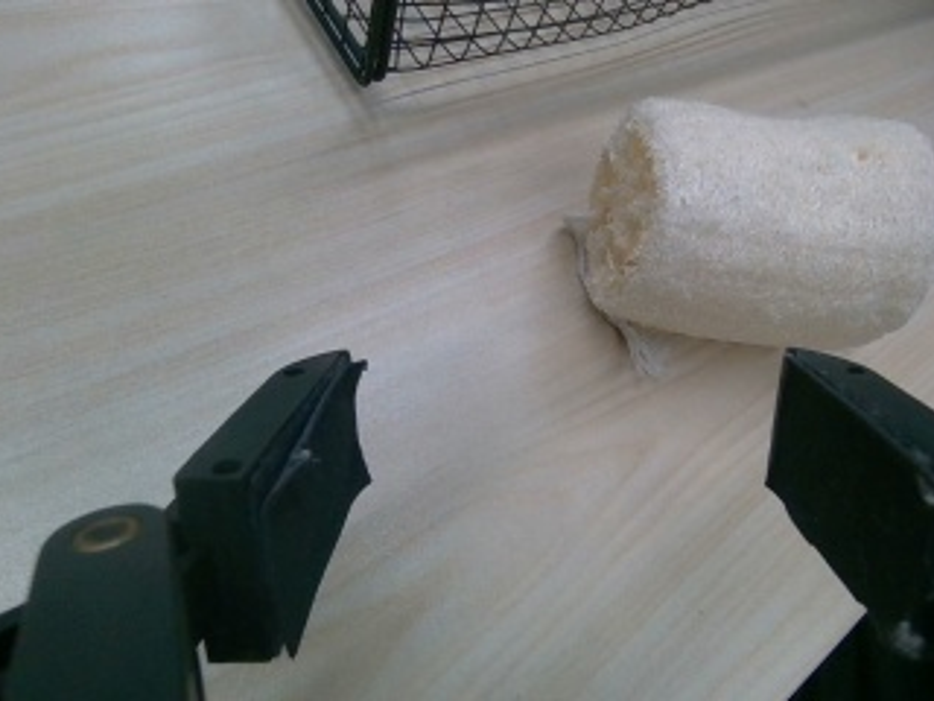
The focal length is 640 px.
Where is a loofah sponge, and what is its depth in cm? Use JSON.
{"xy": [760, 229], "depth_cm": 14.7}
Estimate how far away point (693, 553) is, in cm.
16.6
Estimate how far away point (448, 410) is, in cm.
16.3
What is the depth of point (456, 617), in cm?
14.3
